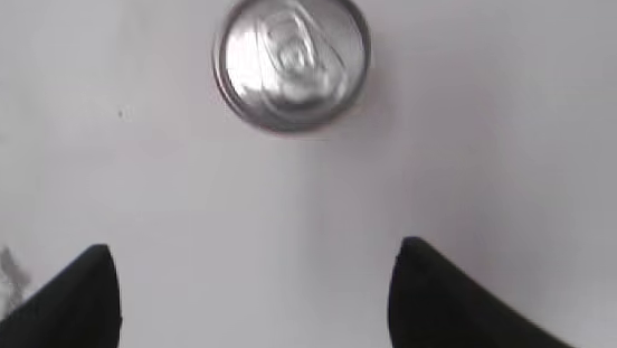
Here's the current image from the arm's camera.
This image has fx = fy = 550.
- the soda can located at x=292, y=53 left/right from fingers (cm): right by 1.4
